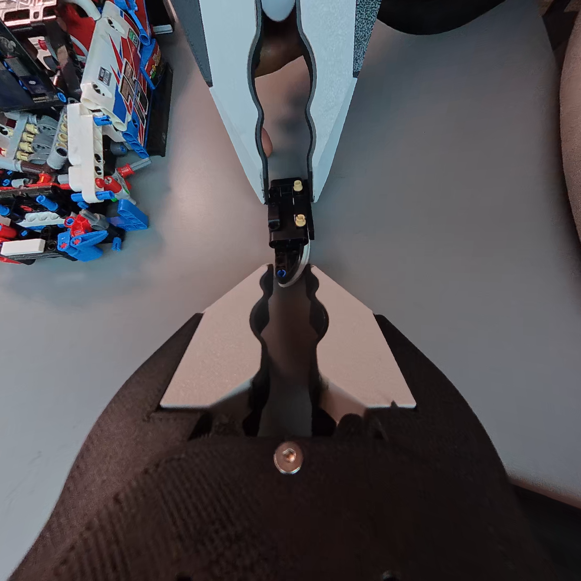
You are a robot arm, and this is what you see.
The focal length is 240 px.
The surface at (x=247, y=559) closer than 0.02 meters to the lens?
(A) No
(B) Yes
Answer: (A) No
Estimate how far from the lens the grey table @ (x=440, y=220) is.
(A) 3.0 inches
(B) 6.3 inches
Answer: (B) 6.3 inches
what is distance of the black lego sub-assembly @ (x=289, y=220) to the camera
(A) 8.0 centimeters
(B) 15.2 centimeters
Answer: (B) 15.2 centimeters
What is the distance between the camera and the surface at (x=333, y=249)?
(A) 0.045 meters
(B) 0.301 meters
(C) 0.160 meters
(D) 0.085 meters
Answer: (C) 0.160 meters
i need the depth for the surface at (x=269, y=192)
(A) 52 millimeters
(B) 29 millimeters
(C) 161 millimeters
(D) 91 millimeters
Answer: (C) 161 millimeters
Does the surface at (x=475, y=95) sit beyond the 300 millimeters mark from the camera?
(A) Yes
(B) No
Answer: (B) No
